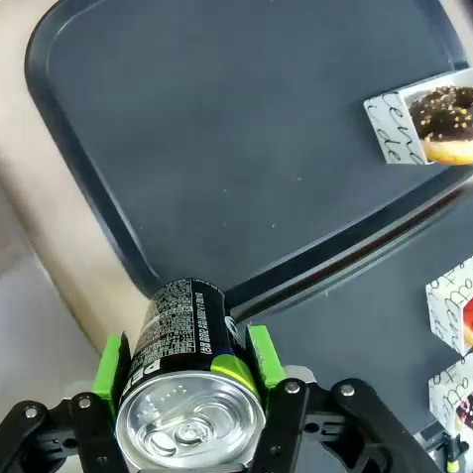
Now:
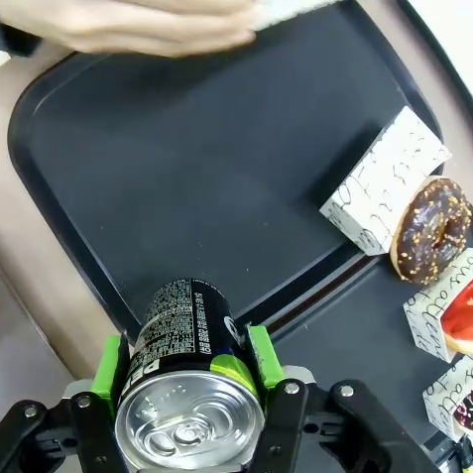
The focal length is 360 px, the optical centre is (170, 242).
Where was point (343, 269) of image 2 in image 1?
[372, 238]
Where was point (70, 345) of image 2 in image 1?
[75, 287]
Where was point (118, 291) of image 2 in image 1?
[132, 233]
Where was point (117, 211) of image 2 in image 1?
[139, 147]
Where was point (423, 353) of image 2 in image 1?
[438, 340]
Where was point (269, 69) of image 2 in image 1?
[318, 15]
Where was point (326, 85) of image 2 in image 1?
[377, 42]
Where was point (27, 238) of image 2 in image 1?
[38, 169]
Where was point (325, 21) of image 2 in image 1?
out of view
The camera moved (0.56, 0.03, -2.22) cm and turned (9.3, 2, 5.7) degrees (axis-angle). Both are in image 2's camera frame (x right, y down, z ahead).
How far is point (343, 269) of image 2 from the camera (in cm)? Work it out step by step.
Match in image 1: (372, 238)
Lens distortion: too large to triangulate
Depth by eye ≈ 27.7 cm
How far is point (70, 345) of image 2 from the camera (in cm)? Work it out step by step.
Match in image 1: (75, 287)
Lens distortion: too large to triangulate
Depth by eye ≈ 28.0 cm
